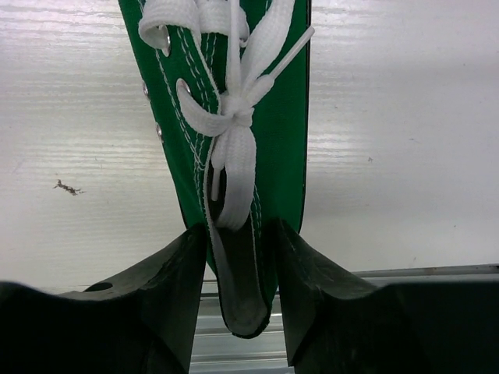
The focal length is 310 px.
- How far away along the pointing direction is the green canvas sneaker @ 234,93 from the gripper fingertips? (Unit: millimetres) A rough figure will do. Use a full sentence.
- Along where the gripper points, the separation between its tips and the green canvas sneaker @ 234,93 is 15 mm.
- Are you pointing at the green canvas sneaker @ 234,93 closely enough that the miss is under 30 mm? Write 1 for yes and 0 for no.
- 0
